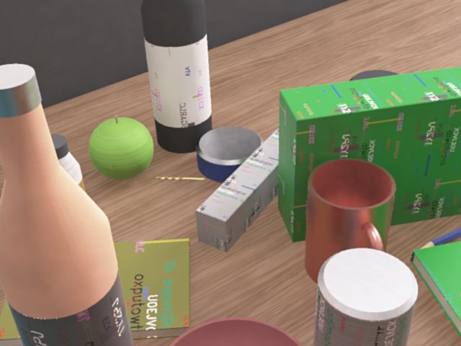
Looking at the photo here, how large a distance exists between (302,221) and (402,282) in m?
0.194

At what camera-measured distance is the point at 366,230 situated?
532mm

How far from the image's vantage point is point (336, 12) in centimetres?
117.4

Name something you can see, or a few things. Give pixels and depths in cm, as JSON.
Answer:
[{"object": "can", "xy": [225, 151], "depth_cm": 73.8}, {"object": "box", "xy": [240, 197], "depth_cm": 64.8}]

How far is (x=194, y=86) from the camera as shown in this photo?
2.454ft

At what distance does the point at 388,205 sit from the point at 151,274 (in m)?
0.239

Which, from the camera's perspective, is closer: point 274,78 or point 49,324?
point 49,324

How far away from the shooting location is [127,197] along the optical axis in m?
0.728

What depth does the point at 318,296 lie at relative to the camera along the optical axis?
466 millimetres

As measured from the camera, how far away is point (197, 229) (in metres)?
0.676

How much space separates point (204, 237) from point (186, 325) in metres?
0.122

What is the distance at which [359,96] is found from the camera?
59.3 centimetres

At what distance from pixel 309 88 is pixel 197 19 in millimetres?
178

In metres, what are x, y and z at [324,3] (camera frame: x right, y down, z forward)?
(0.187, -0.337, 1.212)

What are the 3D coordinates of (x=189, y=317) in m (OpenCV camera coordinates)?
(-0.038, 0.133, 0.560)

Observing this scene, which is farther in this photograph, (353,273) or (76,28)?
(76,28)

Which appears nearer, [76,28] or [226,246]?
[226,246]

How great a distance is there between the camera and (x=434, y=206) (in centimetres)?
66.4
